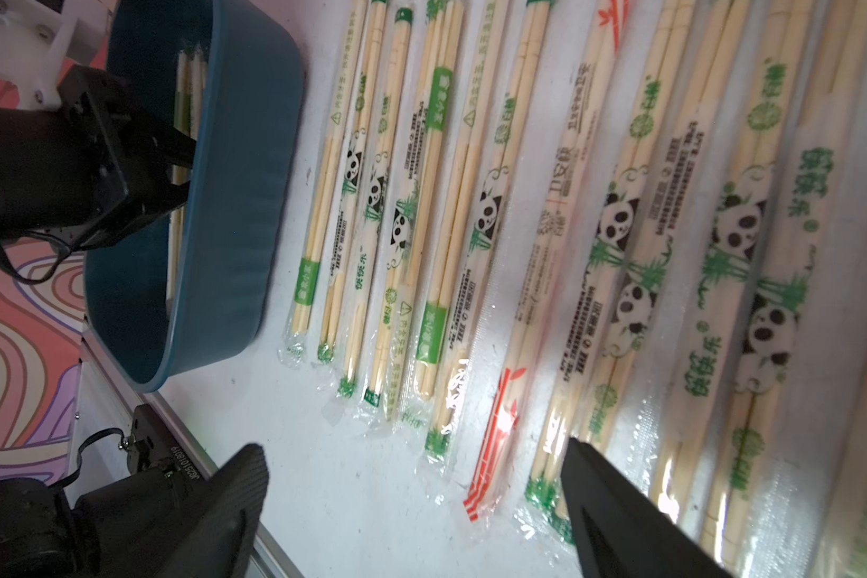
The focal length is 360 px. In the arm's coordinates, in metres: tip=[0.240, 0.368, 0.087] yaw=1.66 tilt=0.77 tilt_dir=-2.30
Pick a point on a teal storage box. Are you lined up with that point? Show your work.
Teal storage box: at (177, 8)
Spot straight below the gripper: (513, 397)
Offset right in the picture ≈ -0.230 m
Offset up in the picture ≈ 0.229 m
Picture right, in the arm's axes = (cos(yaw), sin(yaw)) = (cos(1.66), sin(1.66)) = (-0.089, 0.996)
Picture up, in the arm's axes = (-sin(yaw), cos(yaw)) = (-0.996, -0.089)
Move = offset right × picture right + offset up × picture up = -0.230 × (-0.089, 0.996) + 0.229 × (-0.996, -0.089) = (-0.208, -0.249) m
Goal = tip + move = (0.240, 0.368) + (-0.208, -0.249) = (0.032, 0.119) m
Length of the move = √((-0.208)² + (-0.249)²) = 0.324 m
Lined up (within 0.02 m)? 0.324 ≥ 0.02, so no
